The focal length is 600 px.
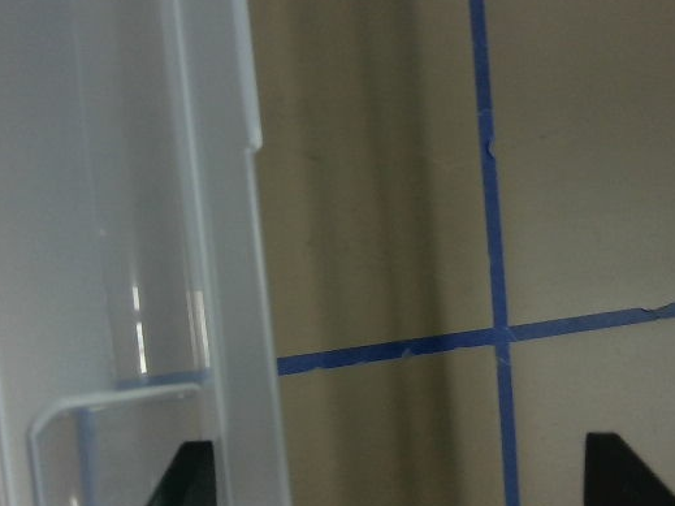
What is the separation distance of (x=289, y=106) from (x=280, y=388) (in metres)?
0.154

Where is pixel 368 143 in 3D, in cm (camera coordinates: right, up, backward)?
(1.8, 6.2, -34.0)

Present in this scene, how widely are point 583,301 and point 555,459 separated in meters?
0.100

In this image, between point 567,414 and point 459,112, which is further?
point 567,414

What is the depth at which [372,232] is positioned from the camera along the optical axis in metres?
0.342

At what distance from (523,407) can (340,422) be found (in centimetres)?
11.5

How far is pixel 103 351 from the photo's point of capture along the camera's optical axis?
1.011 ft

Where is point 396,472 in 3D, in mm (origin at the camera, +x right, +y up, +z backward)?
(34, -126, -351)

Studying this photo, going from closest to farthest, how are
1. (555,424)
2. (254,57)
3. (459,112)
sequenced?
1. (254,57)
2. (459,112)
3. (555,424)

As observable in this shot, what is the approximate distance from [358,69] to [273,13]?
2.15 inches

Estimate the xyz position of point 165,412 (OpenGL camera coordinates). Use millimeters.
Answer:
(-89, -83, -318)

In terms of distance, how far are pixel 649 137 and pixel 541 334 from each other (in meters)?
0.147

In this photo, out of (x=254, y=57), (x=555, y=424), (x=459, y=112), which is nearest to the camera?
(x=254, y=57)

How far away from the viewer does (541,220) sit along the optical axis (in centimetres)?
36.7

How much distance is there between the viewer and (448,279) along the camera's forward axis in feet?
1.162

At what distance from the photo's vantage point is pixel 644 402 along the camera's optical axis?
1.277ft

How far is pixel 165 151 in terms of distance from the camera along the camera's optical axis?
314 millimetres

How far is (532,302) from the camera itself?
0.368 metres

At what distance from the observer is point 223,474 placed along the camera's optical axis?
32.5cm

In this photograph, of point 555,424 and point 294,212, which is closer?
point 294,212

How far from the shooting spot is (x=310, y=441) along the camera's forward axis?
0.338m

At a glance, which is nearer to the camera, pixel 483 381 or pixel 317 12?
pixel 317 12

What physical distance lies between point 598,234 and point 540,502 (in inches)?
6.68
